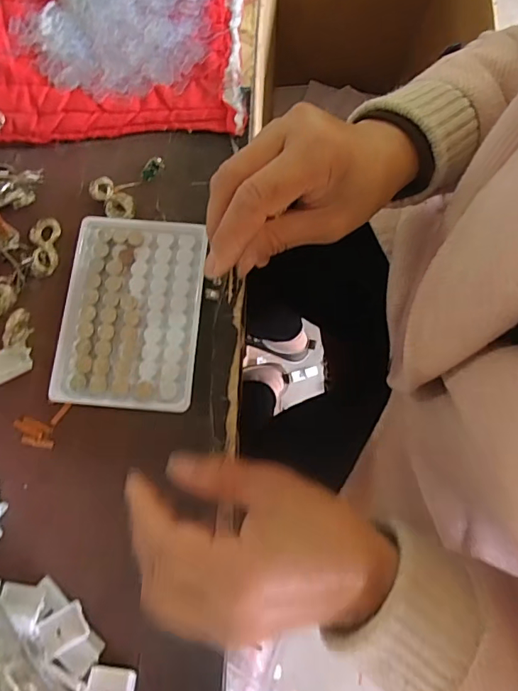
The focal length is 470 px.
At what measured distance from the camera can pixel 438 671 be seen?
26.3cm

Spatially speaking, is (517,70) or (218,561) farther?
(517,70)

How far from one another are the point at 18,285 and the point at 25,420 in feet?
0.304

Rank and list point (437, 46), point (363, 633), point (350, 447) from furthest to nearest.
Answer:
point (437, 46), point (350, 447), point (363, 633)

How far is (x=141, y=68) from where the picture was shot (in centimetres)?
35.3

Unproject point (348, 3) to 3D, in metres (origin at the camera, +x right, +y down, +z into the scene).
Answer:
(0.173, -0.658, 0.798)

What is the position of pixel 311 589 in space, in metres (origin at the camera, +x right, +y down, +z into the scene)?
(0.025, 0.110, 0.254)

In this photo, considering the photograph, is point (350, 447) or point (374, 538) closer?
point (374, 538)

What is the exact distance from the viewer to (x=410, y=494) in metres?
0.435

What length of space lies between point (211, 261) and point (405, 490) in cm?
29.6

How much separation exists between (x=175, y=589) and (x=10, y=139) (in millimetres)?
331

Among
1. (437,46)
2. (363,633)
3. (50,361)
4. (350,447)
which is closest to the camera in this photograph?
(363,633)

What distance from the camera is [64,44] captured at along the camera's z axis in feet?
1.139

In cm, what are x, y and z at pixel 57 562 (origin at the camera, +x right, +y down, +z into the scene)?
(-12.8, 13.1, 33.6)

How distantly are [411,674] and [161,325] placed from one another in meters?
0.231

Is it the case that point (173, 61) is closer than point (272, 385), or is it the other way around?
point (173, 61)

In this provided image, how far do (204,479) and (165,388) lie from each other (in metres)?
0.080

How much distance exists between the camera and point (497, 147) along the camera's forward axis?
240 millimetres

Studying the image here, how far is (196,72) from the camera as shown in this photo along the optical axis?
353 mm

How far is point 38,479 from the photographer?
0.340m

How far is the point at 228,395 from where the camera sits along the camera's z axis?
0.341 m

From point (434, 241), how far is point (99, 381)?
0.282 meters

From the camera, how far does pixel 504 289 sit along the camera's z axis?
223 mm
